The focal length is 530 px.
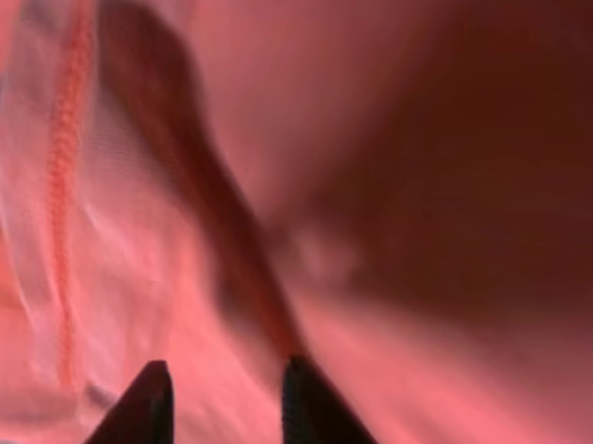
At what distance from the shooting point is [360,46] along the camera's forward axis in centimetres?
12.6

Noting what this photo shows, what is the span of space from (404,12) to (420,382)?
9.4cm

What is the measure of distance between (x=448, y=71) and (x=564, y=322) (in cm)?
6.6

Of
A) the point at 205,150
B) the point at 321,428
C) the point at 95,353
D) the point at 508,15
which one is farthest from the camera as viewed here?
the point at 95,353

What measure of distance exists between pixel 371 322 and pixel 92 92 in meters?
0.10

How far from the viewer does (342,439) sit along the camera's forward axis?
0.218 feet

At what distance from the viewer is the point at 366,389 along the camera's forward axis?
152 mm

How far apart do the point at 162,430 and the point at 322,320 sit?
0.07m

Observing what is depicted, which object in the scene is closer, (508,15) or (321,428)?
(321,428)

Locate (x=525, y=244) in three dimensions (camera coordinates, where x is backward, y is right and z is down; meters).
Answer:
(-0.132, 0.053, 0.005)

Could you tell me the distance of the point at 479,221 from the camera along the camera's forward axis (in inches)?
5.19

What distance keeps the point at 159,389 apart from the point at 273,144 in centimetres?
7.5

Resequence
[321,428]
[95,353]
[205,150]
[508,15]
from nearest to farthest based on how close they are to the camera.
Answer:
[321,428]
[508,15]
[205,150]
[95,353]

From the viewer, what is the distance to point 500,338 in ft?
0.46

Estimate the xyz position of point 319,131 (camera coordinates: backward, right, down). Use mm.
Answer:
(-133, 5, -23)

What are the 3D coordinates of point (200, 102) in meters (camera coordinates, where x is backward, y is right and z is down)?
(-0.137, -0.026, -0.032)

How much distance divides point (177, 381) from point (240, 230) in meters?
0.06

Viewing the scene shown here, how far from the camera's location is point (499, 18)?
118 millimetres

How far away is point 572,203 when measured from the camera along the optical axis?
0.415ft

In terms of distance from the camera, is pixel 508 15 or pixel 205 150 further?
pixel 205 150

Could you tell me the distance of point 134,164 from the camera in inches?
5.52

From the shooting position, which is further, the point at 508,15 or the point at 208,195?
the point at 208,195

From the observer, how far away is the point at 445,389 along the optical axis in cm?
14.7
